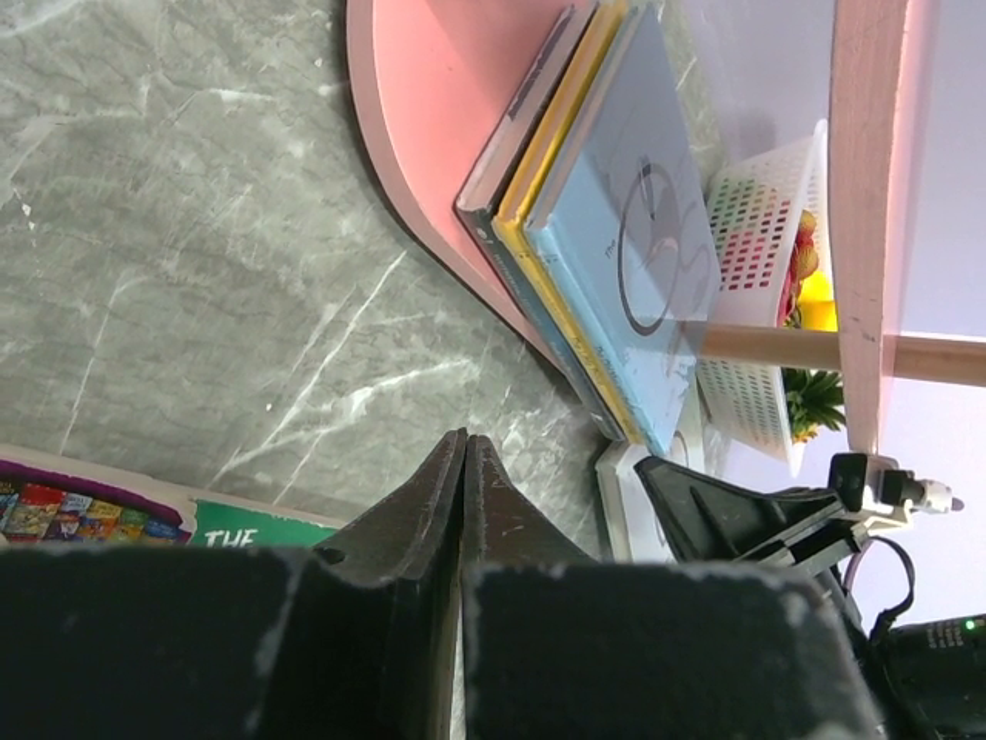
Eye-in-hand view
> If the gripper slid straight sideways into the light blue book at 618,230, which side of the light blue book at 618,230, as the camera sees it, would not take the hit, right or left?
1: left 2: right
2
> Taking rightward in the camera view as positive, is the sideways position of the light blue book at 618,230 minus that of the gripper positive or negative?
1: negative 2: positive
2
